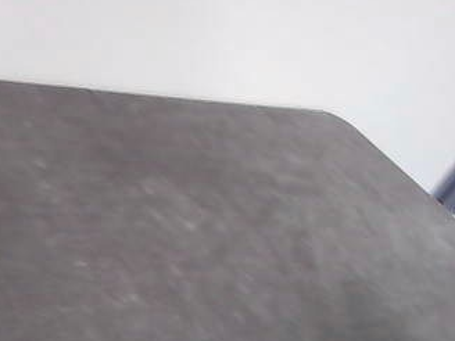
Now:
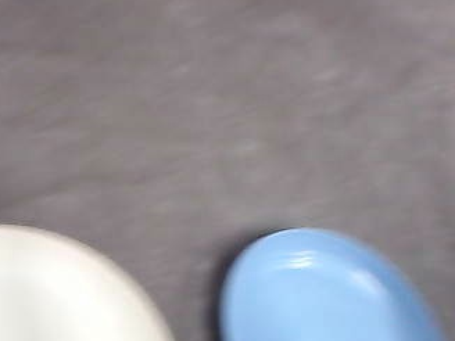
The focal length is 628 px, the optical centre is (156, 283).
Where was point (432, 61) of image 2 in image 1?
[283, 199]
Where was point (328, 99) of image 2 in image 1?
[195, 244]
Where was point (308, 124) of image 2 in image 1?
[180, 269]
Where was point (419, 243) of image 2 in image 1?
out of view
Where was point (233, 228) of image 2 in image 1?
out of view
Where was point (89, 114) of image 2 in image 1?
out of view
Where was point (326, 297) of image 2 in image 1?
out of view
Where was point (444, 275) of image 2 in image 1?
out of view
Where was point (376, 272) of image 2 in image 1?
out of view
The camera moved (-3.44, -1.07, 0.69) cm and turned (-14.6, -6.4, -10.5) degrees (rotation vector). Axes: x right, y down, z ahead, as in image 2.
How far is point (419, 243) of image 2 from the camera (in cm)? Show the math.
Match in image 1: out of view, so can't triangulate
Depth by eye: about 60.7 cm
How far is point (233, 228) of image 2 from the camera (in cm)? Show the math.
Match in image 1: out of view, so can't triangulate
Depth by eye: about 51.6 cm
